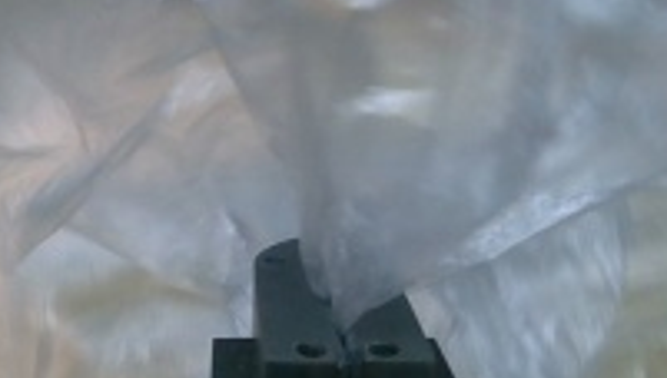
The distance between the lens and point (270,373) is 8 centimeters.
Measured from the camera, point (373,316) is 10 centimeters away.
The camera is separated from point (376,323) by 9 centimeters.
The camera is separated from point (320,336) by 9 centimeters.
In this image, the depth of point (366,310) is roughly 10 centimeters.
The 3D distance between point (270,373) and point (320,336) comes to 1 centimeter.
